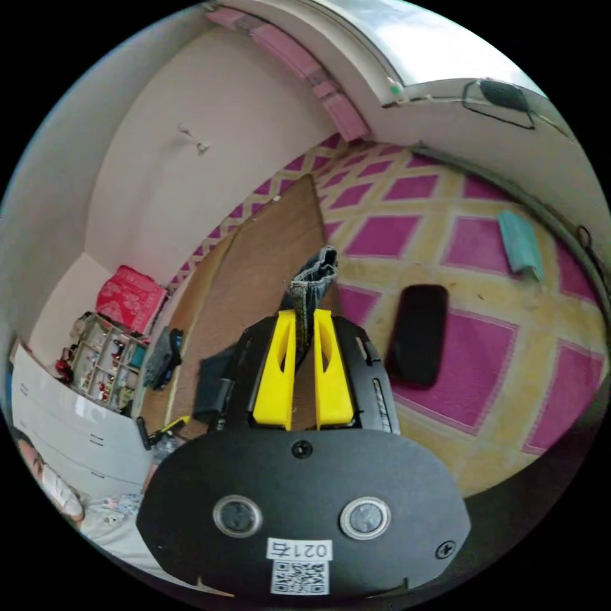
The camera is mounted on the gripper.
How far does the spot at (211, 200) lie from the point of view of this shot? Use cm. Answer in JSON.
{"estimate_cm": 198.8}
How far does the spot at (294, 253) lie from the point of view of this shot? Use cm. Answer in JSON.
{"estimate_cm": 82.6}
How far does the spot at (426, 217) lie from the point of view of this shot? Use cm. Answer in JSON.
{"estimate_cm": 47.4}
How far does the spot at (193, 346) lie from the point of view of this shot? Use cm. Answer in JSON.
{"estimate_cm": 102.0}
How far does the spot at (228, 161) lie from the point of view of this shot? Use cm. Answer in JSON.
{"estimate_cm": 160.9}
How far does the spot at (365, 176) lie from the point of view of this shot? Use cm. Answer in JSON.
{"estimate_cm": 86.8}
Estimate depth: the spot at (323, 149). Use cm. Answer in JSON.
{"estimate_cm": 157.4}
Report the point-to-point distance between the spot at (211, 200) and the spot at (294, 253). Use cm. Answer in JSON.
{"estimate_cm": 210.4}
